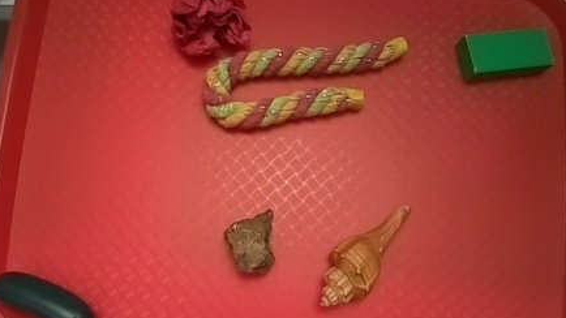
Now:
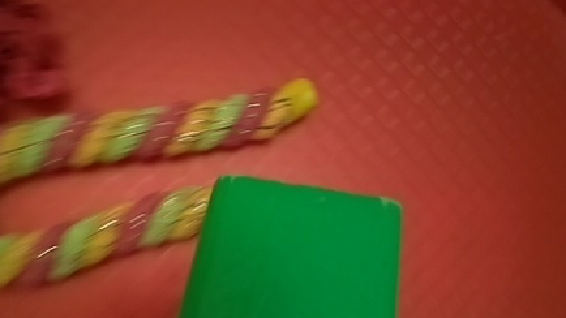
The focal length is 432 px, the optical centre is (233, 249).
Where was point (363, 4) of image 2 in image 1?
[421, 5]
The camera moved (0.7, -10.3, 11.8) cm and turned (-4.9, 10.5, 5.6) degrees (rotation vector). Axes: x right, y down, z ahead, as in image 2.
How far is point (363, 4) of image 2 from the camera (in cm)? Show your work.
Same point in image 1: (421, 5)
Lens distortion: too large to triangulate
Depth by eye ≈ 16.4 cm
